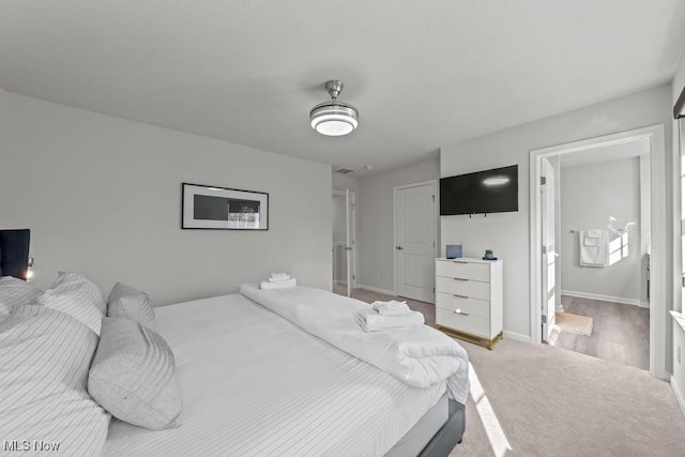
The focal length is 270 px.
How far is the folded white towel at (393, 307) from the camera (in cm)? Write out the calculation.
Edge pixels: (372, 307), (409, 307)
True span ≈ 21.7 cm
Span in the image = 409 − 372 = 37 px
Distance = focal length × true span ÷ span in the image = 270 × 21.7 ÷ 37 = 158.4 cm
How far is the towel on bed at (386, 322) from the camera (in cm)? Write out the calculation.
Edge pixels: (356, 320), (424, 320)
True span ≈ 37.0 cm
Span in the image = 424 − 356 = 68 px
Distance = focal length × true span ÷ span in the image = 270 × 37.0 ÷ 68 = 146.9 cm
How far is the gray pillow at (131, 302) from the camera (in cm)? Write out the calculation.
Edge pixels: (107, 300), (154, 313)
True span ≈ 28.3 cm
Span in the image = √((154 − 107)² + (313 − 300)²) = 49 px
Distance = focal length × true span ÷ span in the image = 270 × 28.3 ÷ 49 = 155.9 cm
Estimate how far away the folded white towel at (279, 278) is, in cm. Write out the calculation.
Edge pixels: (267, 280), (291, 277)
True span ≈ 23.3 cm
Span in the image = √((291 − 267)² + (280 − 277)²) = 24 px
Distance = focal length × true span ÷ span in the image = 270 × 23.3 ÷ 24 = 262.1 cm
